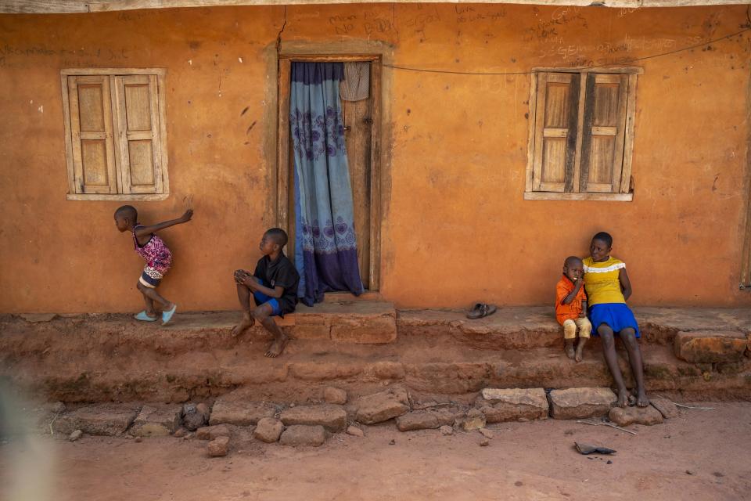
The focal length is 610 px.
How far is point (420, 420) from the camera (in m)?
4.551
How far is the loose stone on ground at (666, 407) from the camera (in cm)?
467.2
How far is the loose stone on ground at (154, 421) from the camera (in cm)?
457.0
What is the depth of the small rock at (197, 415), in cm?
467.6
